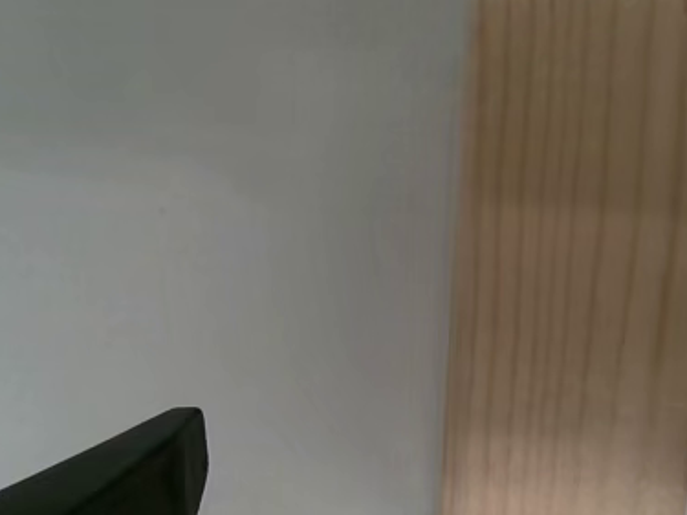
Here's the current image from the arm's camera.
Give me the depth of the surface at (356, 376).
From where the picture was taken, the surface at (356, 376) is about 0.170 metres away.
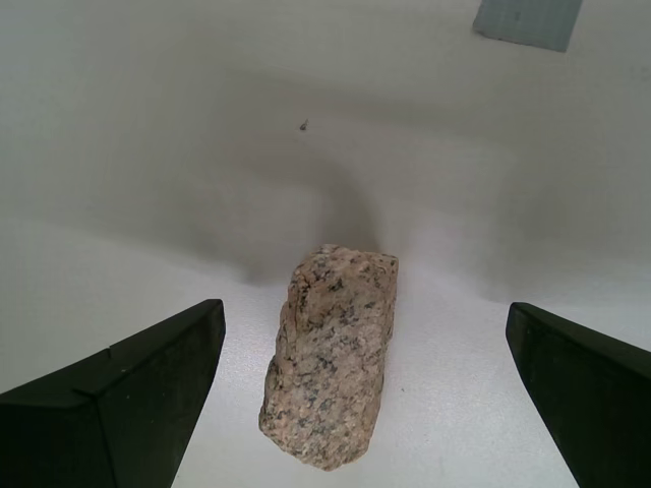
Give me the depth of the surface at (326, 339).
From where the picture was taken, the surface at (326, 339) is about 0.085 metres away.
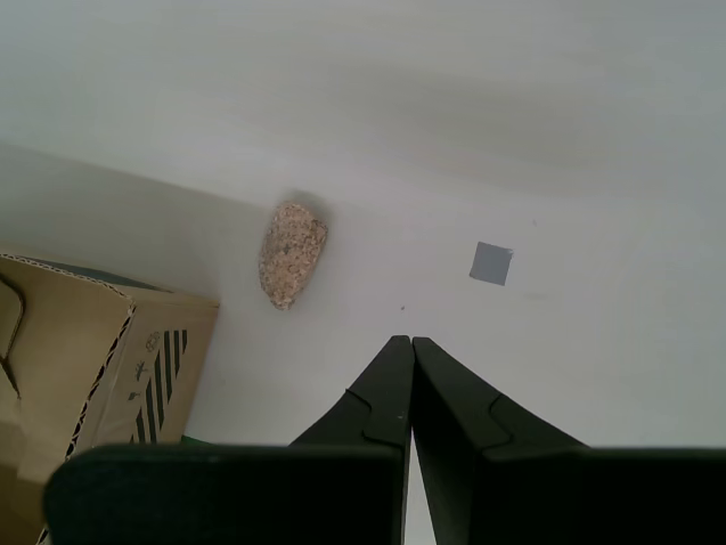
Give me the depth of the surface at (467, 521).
From where the picture was taken, the surface at (467, 521) is about 0.062 metres away.
